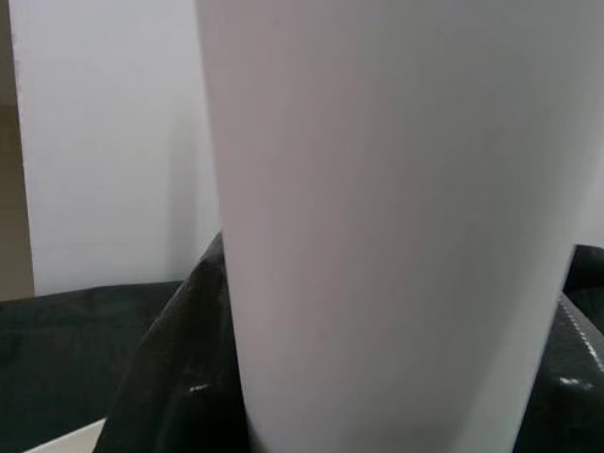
* **straight-line distance the surface at x=340, y=3 to the surface at x=438, y=227 (inches):** 1
* **measured depth of the surface at x=438, y=227 (inches):** 2
* **camera depth of the surface at x=513, y=154 (inches):** 2
